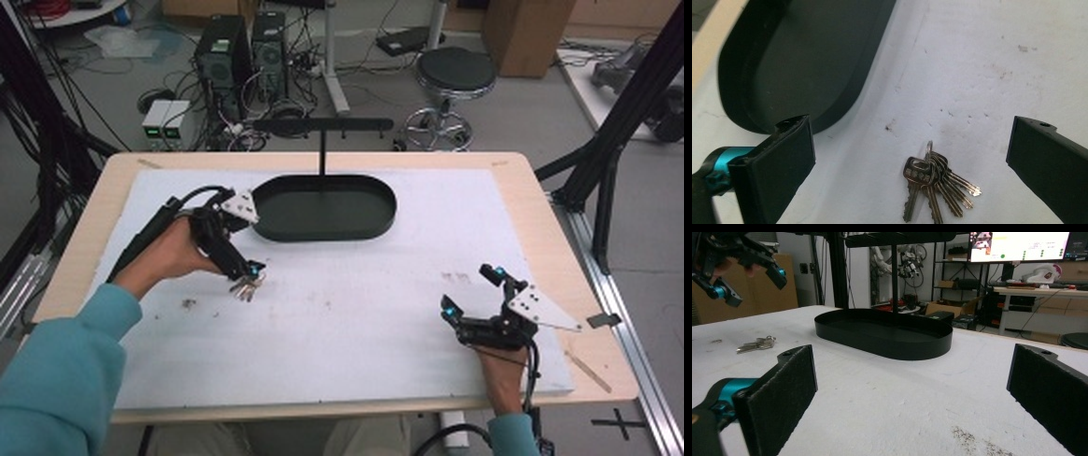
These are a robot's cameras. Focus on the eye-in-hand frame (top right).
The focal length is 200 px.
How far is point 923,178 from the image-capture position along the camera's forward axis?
0.544 feet

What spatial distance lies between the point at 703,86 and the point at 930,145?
274 millimetres

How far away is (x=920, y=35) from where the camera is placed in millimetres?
212

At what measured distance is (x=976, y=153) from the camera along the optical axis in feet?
0.563

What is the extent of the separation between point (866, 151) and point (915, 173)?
0.162 ft

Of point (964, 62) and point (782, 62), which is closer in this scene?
point (964, 62)

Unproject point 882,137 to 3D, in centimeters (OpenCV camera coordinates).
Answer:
(-0.7, 2.4, 18.9)

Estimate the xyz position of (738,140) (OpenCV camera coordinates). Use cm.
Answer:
(-16.0, 3.0, 21.3)

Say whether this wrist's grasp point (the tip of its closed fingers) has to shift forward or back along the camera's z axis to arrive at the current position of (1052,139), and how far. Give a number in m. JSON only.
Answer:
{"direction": "back", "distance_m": 0.047}

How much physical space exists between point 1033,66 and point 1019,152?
140 millimetres

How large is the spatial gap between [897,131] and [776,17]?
0.683ft

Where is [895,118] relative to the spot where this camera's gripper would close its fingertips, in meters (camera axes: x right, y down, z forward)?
(-0.004, -0.002, 0.078)

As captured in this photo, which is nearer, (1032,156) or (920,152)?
(1032,156)

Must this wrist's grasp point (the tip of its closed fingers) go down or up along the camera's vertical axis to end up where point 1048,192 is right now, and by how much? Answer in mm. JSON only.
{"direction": "down", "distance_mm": 20}

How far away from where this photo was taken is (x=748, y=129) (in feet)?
0.620

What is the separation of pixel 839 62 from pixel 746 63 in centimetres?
11.4

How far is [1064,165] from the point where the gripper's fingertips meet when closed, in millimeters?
68

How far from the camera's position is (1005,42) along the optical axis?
195 mm

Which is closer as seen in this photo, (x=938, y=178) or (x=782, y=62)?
(x=938, y=178)

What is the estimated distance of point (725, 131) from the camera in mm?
219

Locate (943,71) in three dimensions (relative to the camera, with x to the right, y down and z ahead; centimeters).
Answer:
(5.2, -4.0, 19.7)

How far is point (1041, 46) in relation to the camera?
0.617 feet

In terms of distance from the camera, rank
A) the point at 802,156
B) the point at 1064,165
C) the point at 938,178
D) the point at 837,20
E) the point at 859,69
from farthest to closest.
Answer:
the point at 837,20
the point at 859,69
the point at 938,178
the point at 802,156
the point at 1064,165

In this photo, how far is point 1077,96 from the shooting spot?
17.1 centimetres

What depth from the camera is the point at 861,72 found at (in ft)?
0.634

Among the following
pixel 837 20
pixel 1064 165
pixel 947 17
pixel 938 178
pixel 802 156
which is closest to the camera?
pixel 1064 165

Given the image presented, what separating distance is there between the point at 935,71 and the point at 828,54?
118 millimetres
